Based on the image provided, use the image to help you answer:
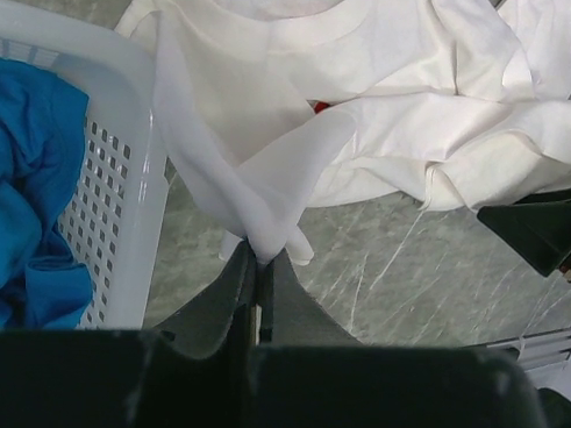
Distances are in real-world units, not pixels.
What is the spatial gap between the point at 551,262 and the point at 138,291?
337mm

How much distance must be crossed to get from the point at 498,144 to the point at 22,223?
369mm

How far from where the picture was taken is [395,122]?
0.38 meters

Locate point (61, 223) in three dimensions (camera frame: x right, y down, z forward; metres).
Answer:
(-0.140, 0.006, 0.283)

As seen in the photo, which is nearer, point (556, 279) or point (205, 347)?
point (205, 347)

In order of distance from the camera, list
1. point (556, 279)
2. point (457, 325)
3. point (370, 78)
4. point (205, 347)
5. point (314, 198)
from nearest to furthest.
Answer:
point (205, 347) → point (370, 78) → point (314, 198) → point (457, 325) → point (556, 279)

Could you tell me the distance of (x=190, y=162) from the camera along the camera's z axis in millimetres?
153

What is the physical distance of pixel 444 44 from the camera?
38.3 centimetres

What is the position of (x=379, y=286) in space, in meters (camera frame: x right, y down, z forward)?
(0.102, 0.078, 0.494)

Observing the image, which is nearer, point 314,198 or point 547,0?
point 314,198

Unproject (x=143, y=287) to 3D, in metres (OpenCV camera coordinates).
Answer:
(-0.074, 0.039, 0.239)

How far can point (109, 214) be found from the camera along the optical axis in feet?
0.77

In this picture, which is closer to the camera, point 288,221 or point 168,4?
point 288,221

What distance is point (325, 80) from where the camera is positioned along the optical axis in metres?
0.34

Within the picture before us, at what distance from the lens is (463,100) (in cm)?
39.5

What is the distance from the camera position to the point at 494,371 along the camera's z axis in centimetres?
3.3

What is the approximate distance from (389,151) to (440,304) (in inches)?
10.52

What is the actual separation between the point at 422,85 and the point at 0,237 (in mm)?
330

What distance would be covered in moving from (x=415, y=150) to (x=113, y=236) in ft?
0.87

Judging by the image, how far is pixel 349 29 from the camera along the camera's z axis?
0.34m

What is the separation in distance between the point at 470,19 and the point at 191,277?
315 mm

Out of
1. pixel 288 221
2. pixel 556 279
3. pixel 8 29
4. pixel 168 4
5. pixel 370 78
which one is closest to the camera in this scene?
pixel 288 221

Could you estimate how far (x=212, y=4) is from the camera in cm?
28.7
